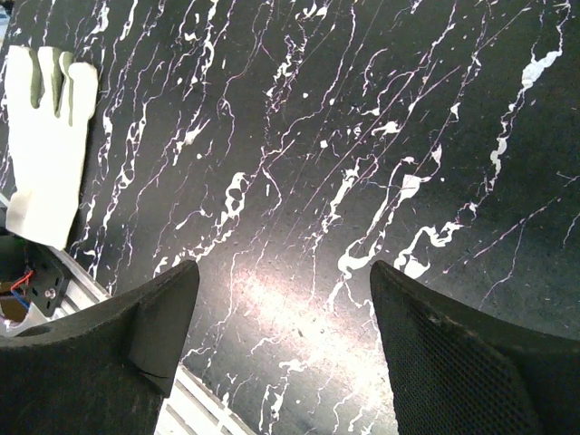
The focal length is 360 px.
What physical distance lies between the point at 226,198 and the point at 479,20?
250 mm

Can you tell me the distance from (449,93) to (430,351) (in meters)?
0.225

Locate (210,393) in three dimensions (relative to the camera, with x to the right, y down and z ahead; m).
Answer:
(-0.077, 0.167, 0.342)

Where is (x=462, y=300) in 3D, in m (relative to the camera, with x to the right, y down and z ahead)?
(0.120, 0.055, 0.246)

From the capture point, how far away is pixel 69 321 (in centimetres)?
8.2

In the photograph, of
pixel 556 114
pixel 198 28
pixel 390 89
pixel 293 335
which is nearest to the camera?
pixel 556 114

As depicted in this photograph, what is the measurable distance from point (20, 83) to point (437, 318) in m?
0.584

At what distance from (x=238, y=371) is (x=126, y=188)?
0.243 meters

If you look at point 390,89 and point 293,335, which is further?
point 293,335

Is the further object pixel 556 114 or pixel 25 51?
pixel 25 51

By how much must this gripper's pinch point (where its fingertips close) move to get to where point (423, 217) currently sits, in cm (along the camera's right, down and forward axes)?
(10.0, -2.2, 11.1)

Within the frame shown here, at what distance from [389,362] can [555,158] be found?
193mm

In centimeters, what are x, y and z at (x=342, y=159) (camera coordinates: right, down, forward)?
(4.2, -5.1, 29.2)

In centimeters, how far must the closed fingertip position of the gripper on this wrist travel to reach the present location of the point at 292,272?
16.1

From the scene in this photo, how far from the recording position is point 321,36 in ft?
1.005

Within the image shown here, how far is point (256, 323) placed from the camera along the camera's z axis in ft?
1.056

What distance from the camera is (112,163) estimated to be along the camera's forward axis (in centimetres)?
42.5

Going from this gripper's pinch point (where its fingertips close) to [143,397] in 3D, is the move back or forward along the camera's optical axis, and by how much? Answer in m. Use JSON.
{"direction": "back", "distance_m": 0.056}

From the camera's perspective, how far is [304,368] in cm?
29.9

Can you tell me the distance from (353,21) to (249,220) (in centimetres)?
19.3

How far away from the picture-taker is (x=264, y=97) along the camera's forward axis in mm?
330

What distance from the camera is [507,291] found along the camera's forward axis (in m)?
0.234

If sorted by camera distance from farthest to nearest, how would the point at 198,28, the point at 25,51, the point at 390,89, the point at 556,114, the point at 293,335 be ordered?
the point at 25,51 → the point at 198,28 → the point at 293,335 → the point at 390,89 → the point at 556,114

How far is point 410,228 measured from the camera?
0.868 feet

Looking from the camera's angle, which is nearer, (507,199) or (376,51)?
(507,199)

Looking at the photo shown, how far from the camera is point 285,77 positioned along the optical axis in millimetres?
321

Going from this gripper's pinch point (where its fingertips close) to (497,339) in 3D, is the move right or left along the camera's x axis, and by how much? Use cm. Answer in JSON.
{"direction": "right", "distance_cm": 4.3}
